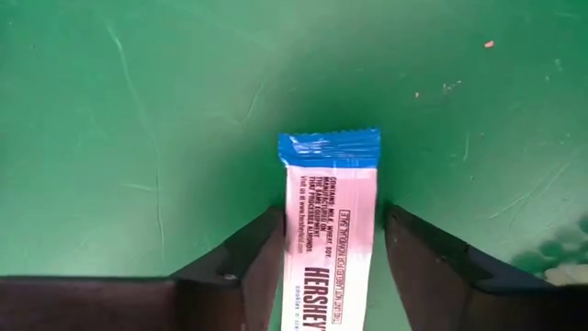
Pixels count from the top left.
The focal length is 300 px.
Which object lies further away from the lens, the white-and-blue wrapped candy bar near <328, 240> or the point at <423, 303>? white-and-blue wrapped candy bar near <328, 240>
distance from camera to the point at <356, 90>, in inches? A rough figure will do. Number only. 4
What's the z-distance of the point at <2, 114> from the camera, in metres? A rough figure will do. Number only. 0.10
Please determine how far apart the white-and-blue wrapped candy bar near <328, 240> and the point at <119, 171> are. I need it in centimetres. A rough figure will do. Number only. 7
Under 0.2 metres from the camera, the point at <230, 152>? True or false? True
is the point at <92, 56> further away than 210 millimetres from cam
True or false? False
